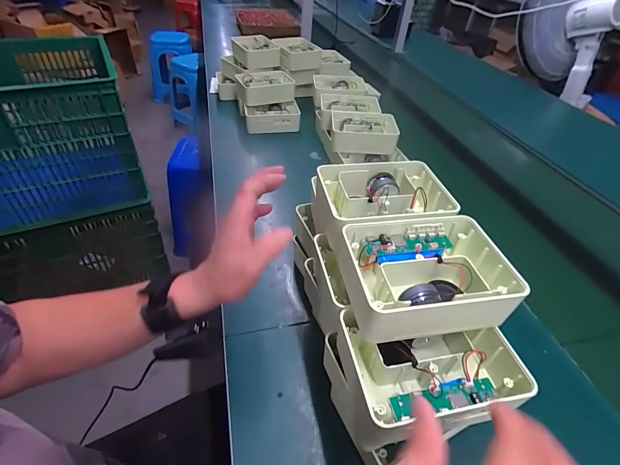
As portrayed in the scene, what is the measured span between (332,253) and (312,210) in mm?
145

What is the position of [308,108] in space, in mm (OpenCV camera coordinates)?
(-6, -409, 1101)

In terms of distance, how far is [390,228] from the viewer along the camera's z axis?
0.341 meters

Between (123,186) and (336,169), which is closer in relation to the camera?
(336,169)

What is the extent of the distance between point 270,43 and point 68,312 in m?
0.935

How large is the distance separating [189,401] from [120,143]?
2.597 ft

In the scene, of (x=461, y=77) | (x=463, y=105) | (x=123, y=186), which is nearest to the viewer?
(x=123, y=186)

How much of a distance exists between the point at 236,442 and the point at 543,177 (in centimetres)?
146.7

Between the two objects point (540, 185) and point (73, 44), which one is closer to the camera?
point (73, 44)

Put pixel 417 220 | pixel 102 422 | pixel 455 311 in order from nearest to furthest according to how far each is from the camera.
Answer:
pixel 455 311 < pixel 417 220 < pixel 102 422

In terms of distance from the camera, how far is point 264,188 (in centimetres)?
35.8

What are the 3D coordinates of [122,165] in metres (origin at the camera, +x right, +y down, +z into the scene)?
(-0.587, -0.210, 1.043)

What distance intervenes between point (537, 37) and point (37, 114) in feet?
5.497

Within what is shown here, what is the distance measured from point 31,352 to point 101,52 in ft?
4.003

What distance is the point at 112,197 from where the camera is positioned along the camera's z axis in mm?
1088

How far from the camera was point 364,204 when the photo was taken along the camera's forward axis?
0.381 metres

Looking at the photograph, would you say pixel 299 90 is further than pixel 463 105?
No

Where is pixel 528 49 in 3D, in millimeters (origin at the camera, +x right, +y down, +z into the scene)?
(876, -733, 1339)

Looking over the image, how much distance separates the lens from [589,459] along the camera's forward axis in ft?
1.154

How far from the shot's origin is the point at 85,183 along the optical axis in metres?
1.030

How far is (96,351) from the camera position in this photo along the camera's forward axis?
1.165 ft

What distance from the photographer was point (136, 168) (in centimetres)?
107.1

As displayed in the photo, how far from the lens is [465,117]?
135.2 centimetres
